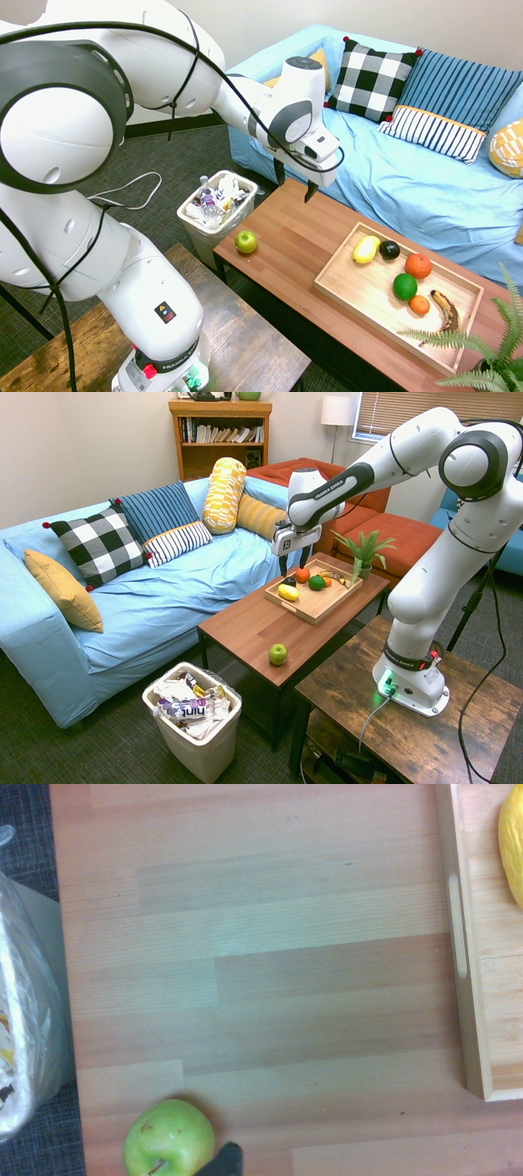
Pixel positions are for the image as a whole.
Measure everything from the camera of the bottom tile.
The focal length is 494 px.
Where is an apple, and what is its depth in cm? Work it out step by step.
Location: (169, 1141)
Edge pixels: (127, 1137), (214, 1137)
Span in pixels = 214 − 127 = 87 px
Physical span ≈ 6.9 cm
Depth = focal length × physical span ÷ span in pixels = 494 × 6.9 ÷ 87 = 39.2 cm
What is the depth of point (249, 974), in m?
0.438
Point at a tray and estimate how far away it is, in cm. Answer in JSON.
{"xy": [459, 939], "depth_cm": 42.0}
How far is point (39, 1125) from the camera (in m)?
0.936
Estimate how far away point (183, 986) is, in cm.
43.9
